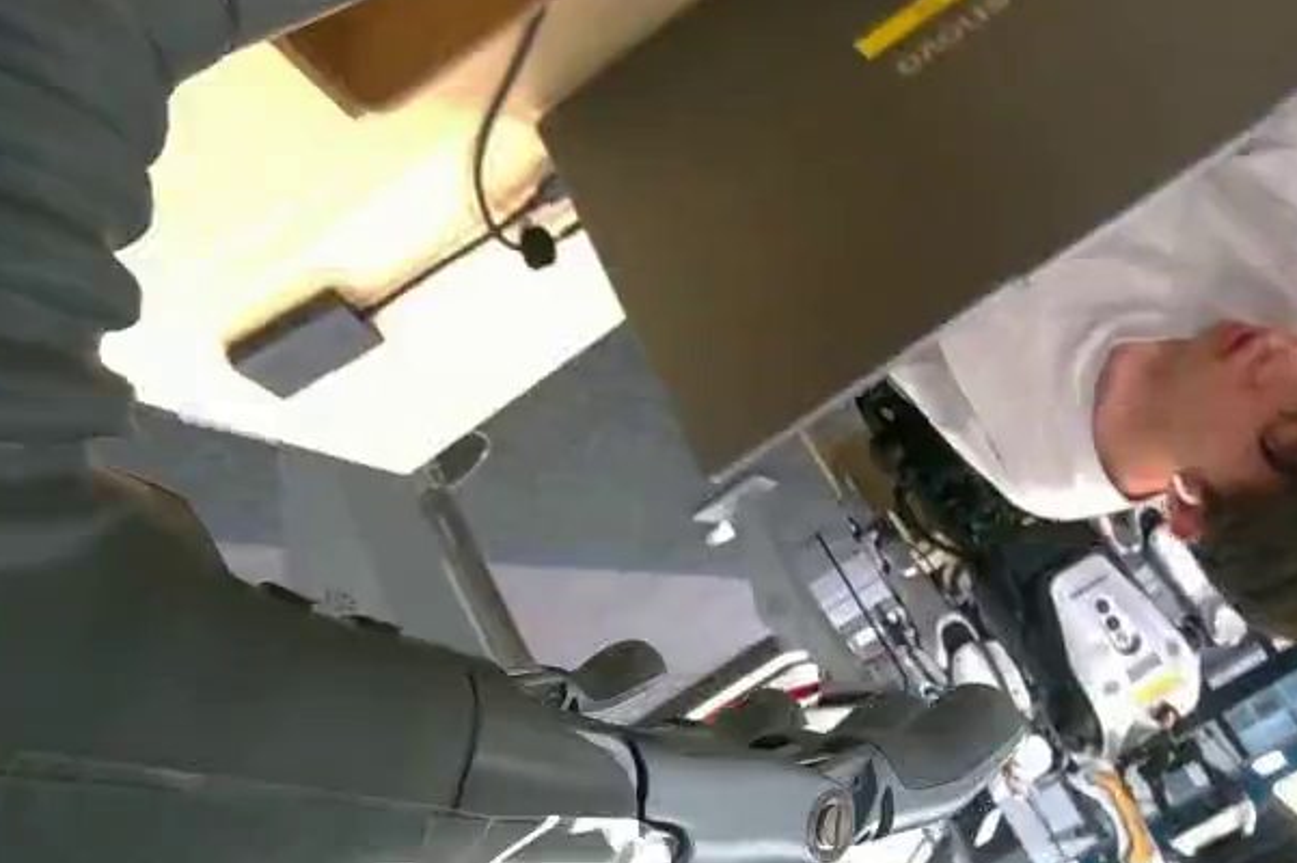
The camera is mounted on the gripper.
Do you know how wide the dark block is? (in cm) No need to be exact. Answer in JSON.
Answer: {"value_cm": 4}
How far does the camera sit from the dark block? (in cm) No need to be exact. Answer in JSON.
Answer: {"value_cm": 51}
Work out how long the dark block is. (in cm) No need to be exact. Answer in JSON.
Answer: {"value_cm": 7}
